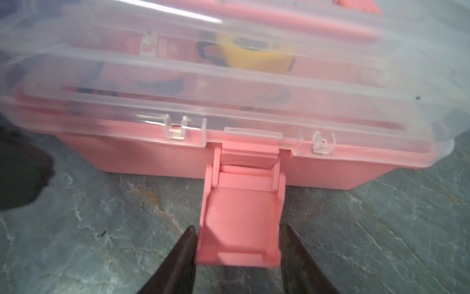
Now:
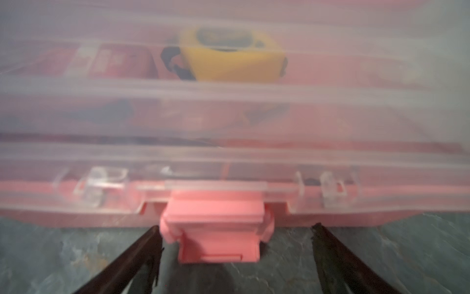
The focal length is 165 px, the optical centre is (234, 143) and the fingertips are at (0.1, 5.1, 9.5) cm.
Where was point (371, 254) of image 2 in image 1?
[342, 206]
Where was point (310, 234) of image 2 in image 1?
[300, 190]
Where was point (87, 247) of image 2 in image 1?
[137, 183]
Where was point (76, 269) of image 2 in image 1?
[131, 195]
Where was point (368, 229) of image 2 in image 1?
[342, 191]
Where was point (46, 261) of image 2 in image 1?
[109, 188]
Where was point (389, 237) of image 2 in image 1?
[356, 197]
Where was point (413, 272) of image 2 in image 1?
[370, 219]
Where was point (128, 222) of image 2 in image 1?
[174, 167]
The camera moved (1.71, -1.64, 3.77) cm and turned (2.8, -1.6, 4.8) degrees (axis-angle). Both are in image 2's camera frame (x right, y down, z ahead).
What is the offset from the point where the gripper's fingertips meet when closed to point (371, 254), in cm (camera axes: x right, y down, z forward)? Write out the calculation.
In image 1: (342, 206)
Lens distortion: small
With the camera's turn undone = (342, 206) rotated by (-2.8, 1.6, -4.8) degrees = (356, 207)
Disparity in y = 207 − 254 = -47 px
Pixels from centre = 207 − 143 = 64 px
Depth = (focal length × move down − pixels from centre × move ahead) ÷ disparity = (165 × (-1.64) − 64 × 3.77) ÷ (-47) = (-270.6 − 241.28) ÷ (-47) = -511.88 ÷ (-47) = 10.9 cm
Right of the camera ≈ 9.0 cm
Down from the camera ≈ 6.8 cm
Offset = (right, down, depth) − fingertips = (9.0, 6.8, 10.9) − (0.1, 5.1, 9.5) = (8.9, 1.7, 1.4) cm
Is that point where the fingertips would close? no
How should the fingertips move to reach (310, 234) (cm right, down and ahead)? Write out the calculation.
In image 1: (300, 190)
Lens distortion: small
With the camera's turn undone = (300, 190) rotated by (-2.8, 1.6, -4.8) degrees = (311, 193)
Disparity in y = 193 − 234 = -41 px
Pixels from centre = 193 − 143 = 50 px
Depth = (focal length × move down − pixels from centre × move ahead) ÷ disparity = (165 × (-1.64) − 50 × 3.77) ÷ (-41) = (-270.6 − 188.5) ÷ (-41) = -459.1 ÷ (-41) = 11.2 cm
Right of the camera ≈ 5.1 cm
Down from the camera ≈ 5.8 cm
Offset = (right, down, depth) − fingertips = (5.1, 5.8, 11.2) − (0.1, 5.1, 9.5) = (5.0, 0.7, 1.7) cm
Is that point where the fingertips would close? no
